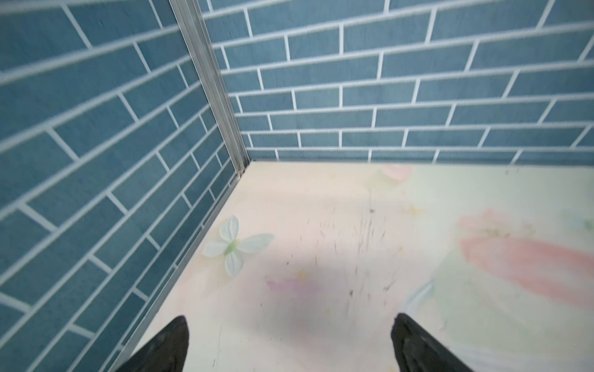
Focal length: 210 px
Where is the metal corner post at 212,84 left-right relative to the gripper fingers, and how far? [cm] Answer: Best guess: 14.7cm to the left.
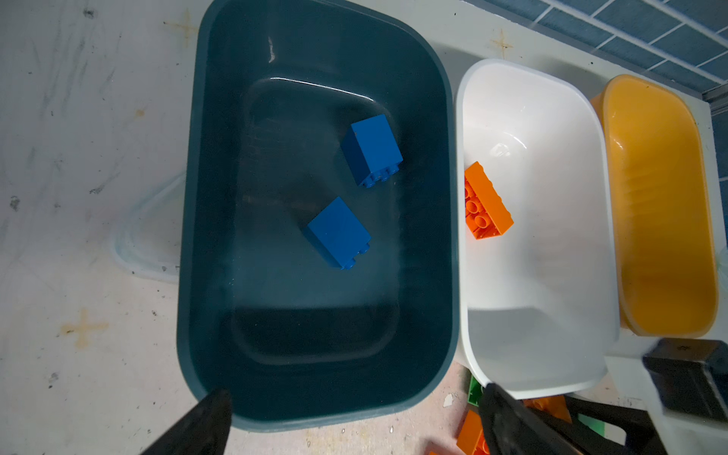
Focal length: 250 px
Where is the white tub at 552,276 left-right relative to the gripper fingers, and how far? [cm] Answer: Best guess: 20.5cm to the right.
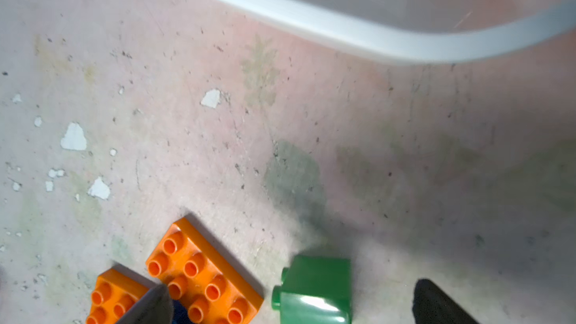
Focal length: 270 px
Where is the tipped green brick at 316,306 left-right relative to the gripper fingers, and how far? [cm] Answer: Best guess: 1.2cm to the right.
